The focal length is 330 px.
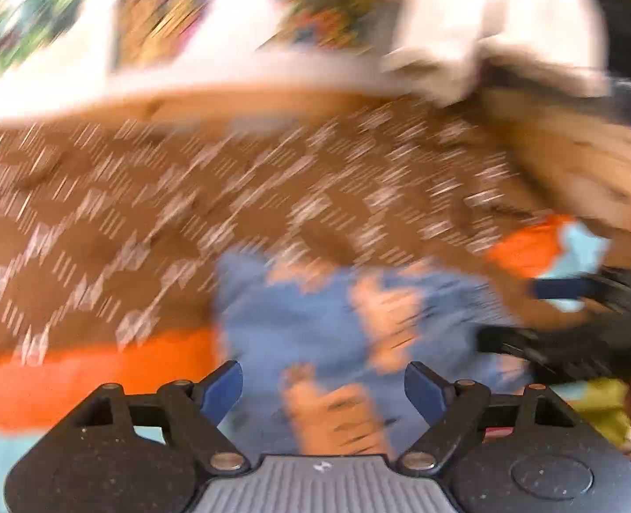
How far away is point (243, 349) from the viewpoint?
0.637 feet

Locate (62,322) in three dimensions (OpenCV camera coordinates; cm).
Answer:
(-21.8, 5.0, 21.4)

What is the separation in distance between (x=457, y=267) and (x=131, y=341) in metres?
0.330

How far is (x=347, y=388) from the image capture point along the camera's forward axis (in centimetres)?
17.9

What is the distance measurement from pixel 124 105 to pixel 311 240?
1.350 ft

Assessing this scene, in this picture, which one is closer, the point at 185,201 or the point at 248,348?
the point at 248,348

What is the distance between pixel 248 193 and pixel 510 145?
0.545 meters

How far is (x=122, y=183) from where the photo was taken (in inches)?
14.29

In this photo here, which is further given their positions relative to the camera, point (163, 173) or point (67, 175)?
point (163, 173)

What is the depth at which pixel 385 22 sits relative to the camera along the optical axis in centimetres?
61.0

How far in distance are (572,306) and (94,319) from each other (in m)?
0.467

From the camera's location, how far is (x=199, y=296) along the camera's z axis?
27.1 cm

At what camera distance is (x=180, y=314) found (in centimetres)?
25.6

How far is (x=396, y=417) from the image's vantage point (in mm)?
165

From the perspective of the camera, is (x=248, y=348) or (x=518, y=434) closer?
(x=518, y=434)

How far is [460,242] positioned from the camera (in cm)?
37.6

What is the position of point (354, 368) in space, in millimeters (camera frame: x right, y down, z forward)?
(24, 68, 190)
